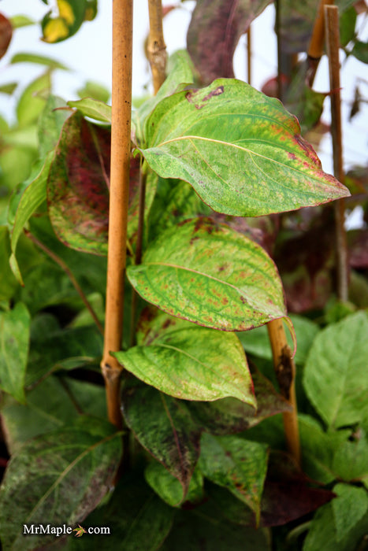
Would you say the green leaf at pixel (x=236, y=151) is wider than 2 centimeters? Yes
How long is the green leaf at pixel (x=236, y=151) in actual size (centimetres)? 8.6 centimeters
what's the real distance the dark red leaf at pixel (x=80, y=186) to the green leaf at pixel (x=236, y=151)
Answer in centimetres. 10.1 centimeters
